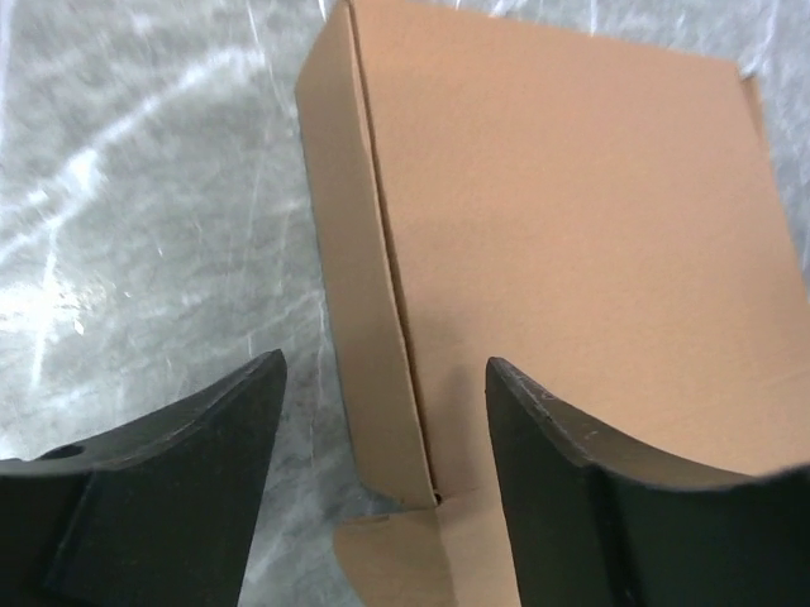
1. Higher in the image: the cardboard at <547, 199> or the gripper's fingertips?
In the image, the cardboard at <547, 199> appears higher than the gripper's fingertips.
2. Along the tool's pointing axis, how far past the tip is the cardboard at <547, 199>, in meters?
0.083 m forward.
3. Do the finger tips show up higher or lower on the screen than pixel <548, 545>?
In the photo, the finger tips appear higher than pixel <548, 545>.
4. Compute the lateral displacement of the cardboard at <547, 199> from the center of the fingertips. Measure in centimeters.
Maybe 6.4 cm to the right.
